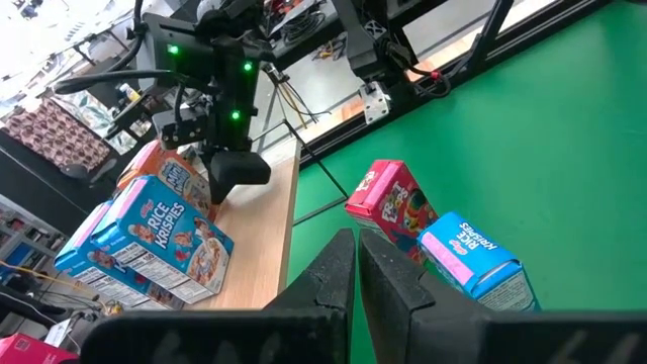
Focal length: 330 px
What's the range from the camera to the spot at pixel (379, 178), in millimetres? ~350 mm
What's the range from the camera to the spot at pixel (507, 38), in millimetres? ~593 mm
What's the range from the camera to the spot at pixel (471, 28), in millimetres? ~2630 mm
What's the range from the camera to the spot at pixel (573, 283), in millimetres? ~296 mm
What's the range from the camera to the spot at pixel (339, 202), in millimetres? ~574 mm
